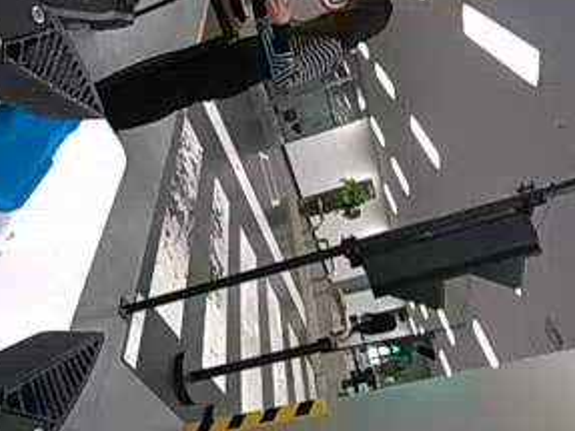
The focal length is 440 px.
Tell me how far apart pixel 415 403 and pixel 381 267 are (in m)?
0.727

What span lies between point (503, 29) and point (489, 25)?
22.0 centimetres

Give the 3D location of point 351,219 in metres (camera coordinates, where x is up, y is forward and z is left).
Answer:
(-0.066, 7.063, -1.009)

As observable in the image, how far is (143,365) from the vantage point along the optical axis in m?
2.123

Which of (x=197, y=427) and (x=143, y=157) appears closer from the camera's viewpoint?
(x=197, y=427)

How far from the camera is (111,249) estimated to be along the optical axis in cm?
215.7

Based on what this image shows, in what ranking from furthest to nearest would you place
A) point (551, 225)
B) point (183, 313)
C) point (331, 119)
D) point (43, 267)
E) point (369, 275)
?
point (331, 119) > point (551, 225) > point (183, 313) > point (369, 275) > point (43, 267)

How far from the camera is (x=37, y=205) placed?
559mm

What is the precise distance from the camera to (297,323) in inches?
269.83

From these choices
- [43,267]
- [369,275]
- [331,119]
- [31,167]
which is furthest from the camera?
[331,119]

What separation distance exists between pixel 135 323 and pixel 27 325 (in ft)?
5.941

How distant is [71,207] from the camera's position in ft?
2.075

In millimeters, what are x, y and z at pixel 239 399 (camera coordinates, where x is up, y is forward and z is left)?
(-1463, 3396, 385)

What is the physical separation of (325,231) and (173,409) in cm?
513.6

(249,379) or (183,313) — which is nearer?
(183,313)

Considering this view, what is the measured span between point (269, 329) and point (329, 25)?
3733 mm

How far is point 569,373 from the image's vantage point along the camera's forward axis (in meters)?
2.031

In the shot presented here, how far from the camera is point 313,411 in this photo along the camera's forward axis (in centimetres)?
222.7

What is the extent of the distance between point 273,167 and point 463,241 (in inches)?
226.35

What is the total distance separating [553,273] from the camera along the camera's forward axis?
3811 mm

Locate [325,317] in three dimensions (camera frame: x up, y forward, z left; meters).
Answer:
(-1.878, 8.021, -0.681)

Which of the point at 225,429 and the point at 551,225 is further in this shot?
the point at 551,225

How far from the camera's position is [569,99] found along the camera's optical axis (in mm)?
2941
